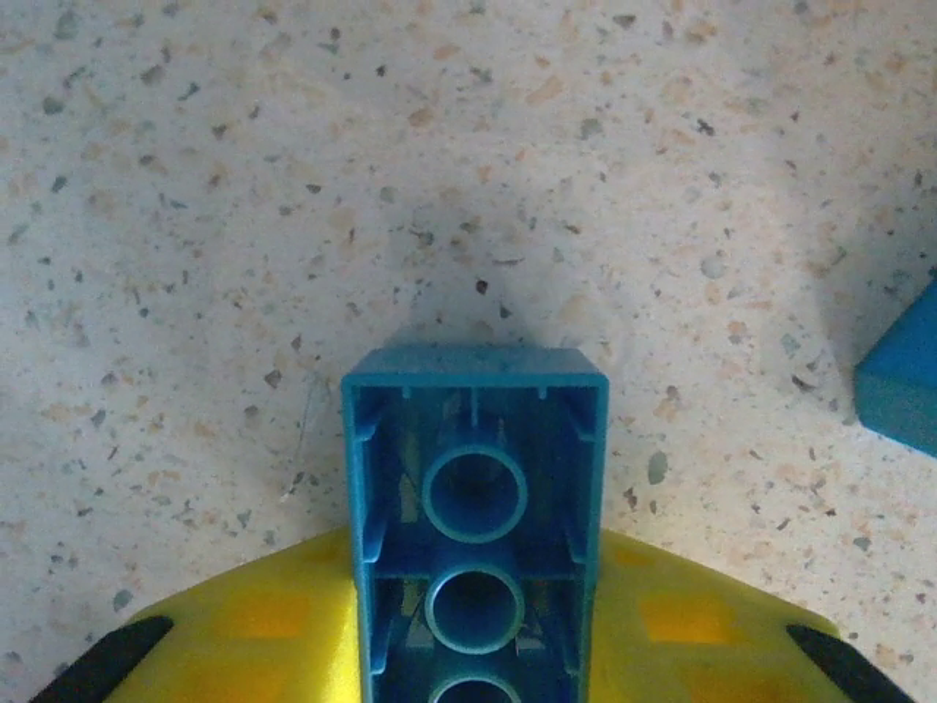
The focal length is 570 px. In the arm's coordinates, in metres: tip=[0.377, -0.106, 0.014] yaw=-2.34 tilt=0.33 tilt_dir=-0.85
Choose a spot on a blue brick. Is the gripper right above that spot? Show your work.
Blue brick: pixel (473, 469)
Where the gripper would land: (476, 560)
Error right in the picture ≈ 0.000 m
Error up in the picture ≈ 0.016 m
Picture right, in the arm's axes = (cos(yaw), sin(yaw)) = (cos(-2.34), sin(-2.34)) = (-0.696, -0.718)
Picture up, in the arm's axes = (-sin(yaw), cos(yaw)) = (0.718, -0.696)
Move = error right × picture right + error up × picture up = 0.000 × (-0.696, -0.718) + 0.016 × (0.718, -0.696) = (0.011, -0.011) m
Goal = tip + move = (0.377, -0.106) + (0.011, -0.011) = (0.388, -0.117) m
Distance to move = √(0.011² + (-0.011)²) = 0.016 m
Lined up (within 0.02 m)? 0.016 < 0.02, so yes
